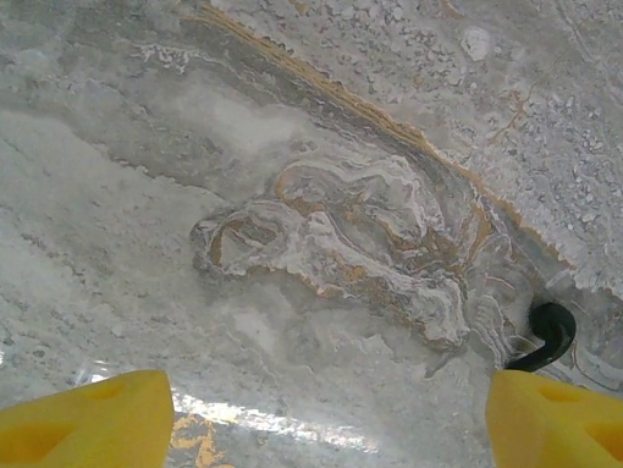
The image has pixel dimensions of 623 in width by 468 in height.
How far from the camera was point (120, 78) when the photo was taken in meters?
0.125

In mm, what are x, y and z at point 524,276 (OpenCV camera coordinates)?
(80, 16, 179)

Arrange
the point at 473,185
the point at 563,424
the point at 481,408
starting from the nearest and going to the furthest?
the point at 563,424, the point at 473,185, the point at 481,408

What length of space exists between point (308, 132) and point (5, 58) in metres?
0.080

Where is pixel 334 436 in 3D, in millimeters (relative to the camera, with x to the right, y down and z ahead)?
(8, 71, 170)

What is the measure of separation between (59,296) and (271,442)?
0.272 ft

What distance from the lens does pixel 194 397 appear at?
0.497ft

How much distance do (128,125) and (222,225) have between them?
0.038 metres

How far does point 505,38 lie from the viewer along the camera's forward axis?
154mm

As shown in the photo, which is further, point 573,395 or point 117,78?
point 117,78

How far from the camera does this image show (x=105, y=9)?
4.73 inches

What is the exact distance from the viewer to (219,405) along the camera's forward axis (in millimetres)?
154

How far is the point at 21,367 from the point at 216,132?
84 mm

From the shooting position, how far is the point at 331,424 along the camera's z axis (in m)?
0.169

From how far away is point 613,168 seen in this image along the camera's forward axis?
0.180 m

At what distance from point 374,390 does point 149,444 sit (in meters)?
0.103

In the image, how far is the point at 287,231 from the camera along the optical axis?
0.485ft

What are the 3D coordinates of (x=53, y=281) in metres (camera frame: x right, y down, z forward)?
(-0.070, 0.013, 0.132)

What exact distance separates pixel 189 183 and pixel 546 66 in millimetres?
126

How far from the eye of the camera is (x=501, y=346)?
0.601 ft

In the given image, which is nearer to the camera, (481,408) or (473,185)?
(473,185)

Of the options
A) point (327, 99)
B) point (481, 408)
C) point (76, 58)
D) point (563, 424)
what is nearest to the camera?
point (563, 424)

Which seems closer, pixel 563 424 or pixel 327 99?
pixel 563 424
